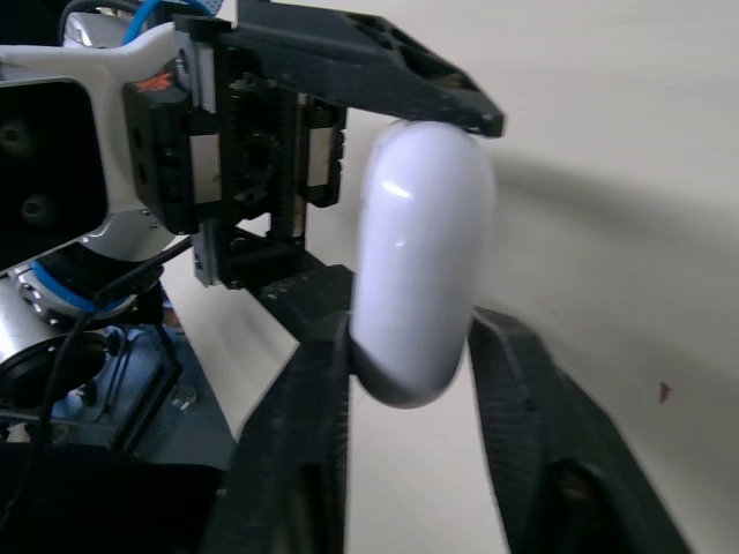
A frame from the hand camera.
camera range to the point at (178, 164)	12.3 cm.
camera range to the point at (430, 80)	8.3 cm.
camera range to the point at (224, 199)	13.2 cm.
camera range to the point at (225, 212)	13.5 cm.
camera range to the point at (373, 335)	7.8 cm.
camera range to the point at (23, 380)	26.4 cm.
